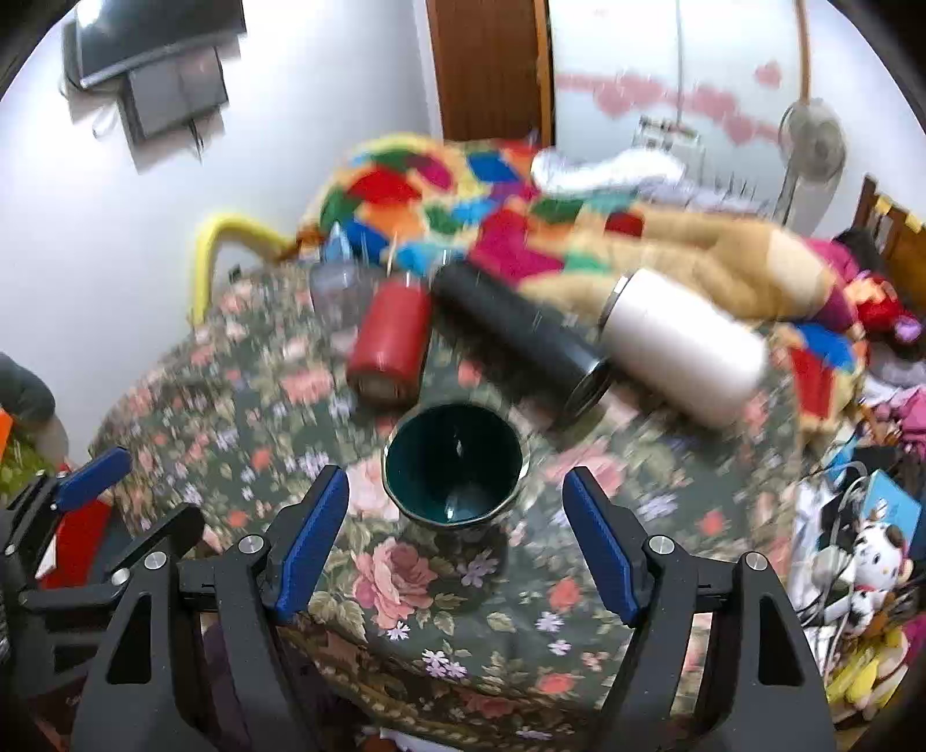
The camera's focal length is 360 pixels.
Prompt: A pointer held at the red bottle at 389,342 should indicate the white flask at 683,347. Which way in the image does it aim horizontally, left or right?
Response: right

Prompt: With pixel rows counted downward from the top edge, which has the larger row number, the white flask at 683,347 or the cup?
Response: the cup

Prompt: If the picture were gradually cropped from its left side, which of the black flask at 521,342 or the white flask at 683,347 would survive longer?
Response: the white flask

